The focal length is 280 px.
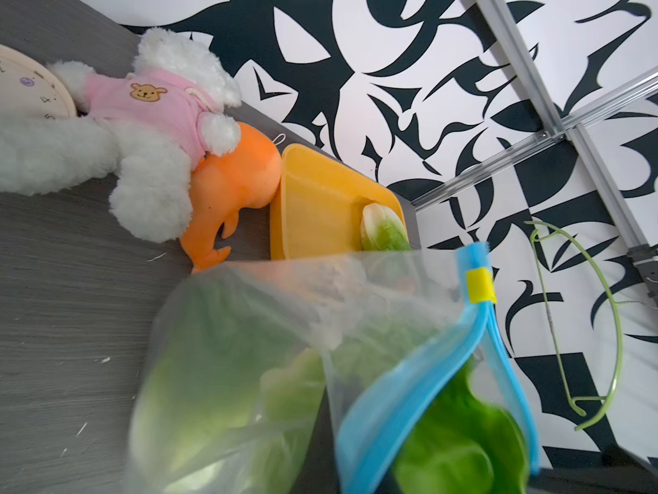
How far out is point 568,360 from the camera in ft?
1.891

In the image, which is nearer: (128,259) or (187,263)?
(128,259)

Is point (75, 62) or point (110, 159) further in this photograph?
point (75, 62)

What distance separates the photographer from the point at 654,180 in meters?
0.517

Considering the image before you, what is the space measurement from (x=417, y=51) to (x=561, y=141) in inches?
17.90

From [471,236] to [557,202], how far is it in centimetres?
21.5

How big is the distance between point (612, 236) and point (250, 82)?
798 millimetres

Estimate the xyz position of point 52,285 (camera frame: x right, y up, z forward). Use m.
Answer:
(-0.284, -0.036, 0.296)

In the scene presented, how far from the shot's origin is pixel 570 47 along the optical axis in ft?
1.610

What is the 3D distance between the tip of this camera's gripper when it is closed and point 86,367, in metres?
0.327

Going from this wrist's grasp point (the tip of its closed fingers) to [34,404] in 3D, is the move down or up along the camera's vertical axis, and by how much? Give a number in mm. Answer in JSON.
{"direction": "down", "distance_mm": 87}

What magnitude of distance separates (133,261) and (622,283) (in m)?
0.851

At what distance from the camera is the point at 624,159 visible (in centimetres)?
55.8

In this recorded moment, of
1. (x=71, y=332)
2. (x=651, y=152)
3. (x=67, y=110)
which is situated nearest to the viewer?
(x=71, y=332)

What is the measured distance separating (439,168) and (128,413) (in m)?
0.832

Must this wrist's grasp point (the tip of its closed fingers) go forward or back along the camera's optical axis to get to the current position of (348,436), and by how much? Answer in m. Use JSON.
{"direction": "back", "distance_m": 0.027}

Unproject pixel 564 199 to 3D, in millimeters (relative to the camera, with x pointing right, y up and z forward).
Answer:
(562, 108, 634)

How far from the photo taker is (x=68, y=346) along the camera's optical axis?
291 millimetres

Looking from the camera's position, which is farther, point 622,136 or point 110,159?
point 622,136

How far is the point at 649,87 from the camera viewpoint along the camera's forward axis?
54.0 centimetres

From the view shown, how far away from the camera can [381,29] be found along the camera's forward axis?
1.519ft

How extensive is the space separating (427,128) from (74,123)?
64.8cm

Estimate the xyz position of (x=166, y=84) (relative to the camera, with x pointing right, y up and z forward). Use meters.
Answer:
(-0.202, 0.191, 0.346)

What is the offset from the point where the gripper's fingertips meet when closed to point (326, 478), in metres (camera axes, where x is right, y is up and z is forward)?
(-0.004, 0.002, -0.038)

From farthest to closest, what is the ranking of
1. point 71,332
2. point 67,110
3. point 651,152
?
1. point 651,152
2. point 67,110
3. point 71,332

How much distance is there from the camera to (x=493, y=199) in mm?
762

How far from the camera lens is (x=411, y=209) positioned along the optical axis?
91.5cm
